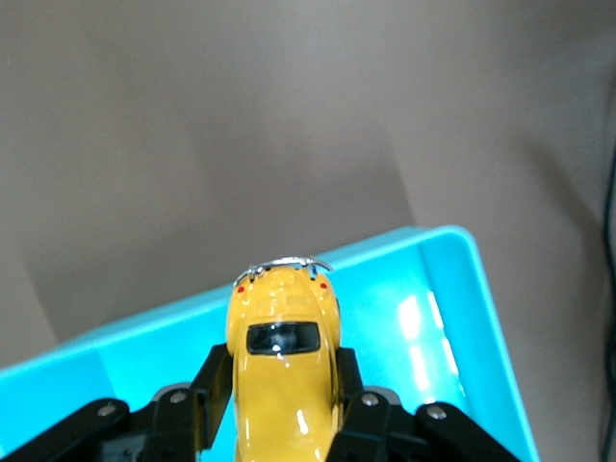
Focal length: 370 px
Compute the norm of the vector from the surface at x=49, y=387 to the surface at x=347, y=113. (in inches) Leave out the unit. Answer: 12.1
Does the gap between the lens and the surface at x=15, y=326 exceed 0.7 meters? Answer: No
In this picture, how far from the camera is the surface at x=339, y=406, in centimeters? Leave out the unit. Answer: 13.8
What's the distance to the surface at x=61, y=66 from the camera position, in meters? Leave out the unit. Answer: 0.303
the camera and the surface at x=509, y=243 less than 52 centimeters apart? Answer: Yes
